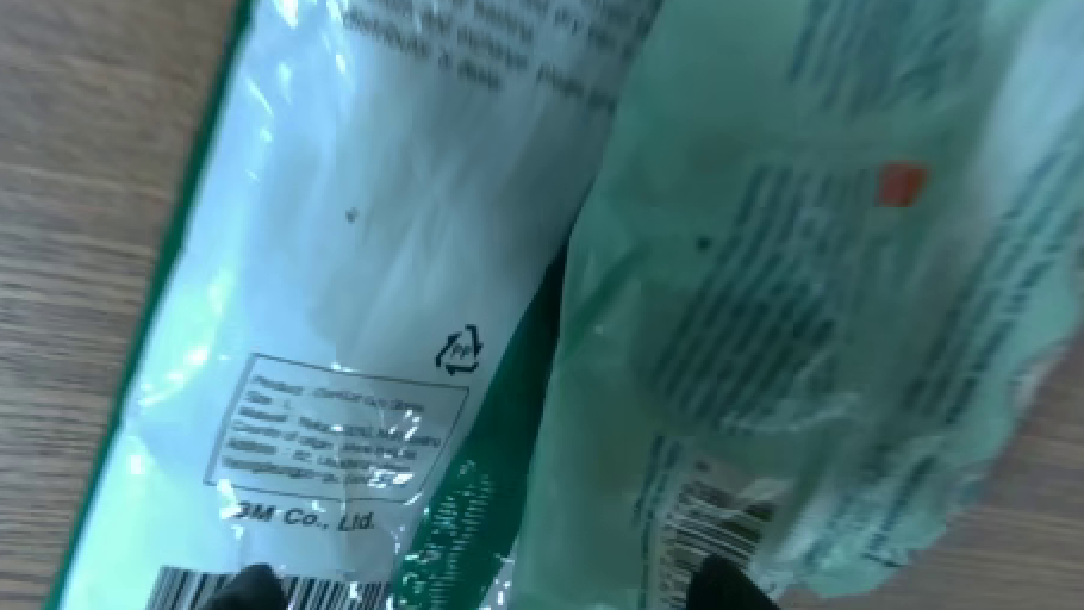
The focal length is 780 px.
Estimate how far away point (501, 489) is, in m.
0.13
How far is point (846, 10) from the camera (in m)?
0.08
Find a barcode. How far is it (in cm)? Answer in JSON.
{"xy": [713, 525], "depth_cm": 10.8}
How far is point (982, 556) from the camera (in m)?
0.19
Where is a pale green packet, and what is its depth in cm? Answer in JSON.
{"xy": [851, 220], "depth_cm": 9.0}
